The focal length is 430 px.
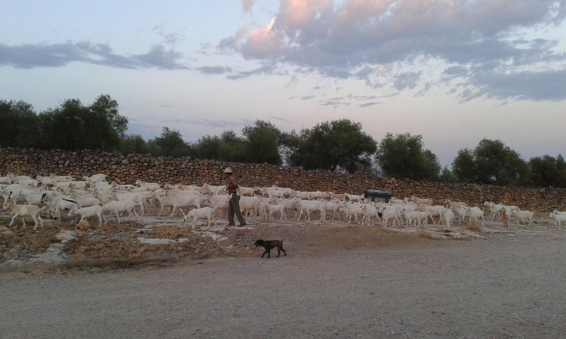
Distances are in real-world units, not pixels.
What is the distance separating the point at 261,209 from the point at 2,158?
19.2 m

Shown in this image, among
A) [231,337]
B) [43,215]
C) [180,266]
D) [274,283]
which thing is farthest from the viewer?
[43,215]

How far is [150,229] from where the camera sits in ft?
48.0

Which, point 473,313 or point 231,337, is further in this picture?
point 473,313

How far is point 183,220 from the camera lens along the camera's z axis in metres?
16.8

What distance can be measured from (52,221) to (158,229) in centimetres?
366

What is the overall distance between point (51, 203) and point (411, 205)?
51.9 feet

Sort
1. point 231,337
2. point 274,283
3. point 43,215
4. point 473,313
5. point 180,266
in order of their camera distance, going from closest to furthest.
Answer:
point 231,337 → point 473,313 → point 274,283 → point 180,266 → point 43,215

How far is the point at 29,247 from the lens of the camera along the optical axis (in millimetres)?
11852

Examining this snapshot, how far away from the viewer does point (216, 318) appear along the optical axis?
6.80 m

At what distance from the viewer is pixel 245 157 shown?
42031 millimetres

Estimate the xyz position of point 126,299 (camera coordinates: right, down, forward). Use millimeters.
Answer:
(-2925, 2437, 8023)

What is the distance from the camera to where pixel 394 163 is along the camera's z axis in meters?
41.3

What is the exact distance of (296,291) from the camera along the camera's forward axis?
28.0ft

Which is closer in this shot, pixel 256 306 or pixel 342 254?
pixel 256 306

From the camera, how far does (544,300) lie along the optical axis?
8.15 metres

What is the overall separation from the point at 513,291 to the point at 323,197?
17.3 m

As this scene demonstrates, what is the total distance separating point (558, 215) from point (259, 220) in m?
16.6

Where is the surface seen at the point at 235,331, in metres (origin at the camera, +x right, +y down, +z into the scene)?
(-0.69, 2.37, 6.25)

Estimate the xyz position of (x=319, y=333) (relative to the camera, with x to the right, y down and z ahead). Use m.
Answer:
(0.53, 2.37, 6.18)

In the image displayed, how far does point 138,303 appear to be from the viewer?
7.70 m

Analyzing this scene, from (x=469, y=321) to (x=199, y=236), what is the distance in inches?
367

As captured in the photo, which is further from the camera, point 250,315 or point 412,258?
point 412,258
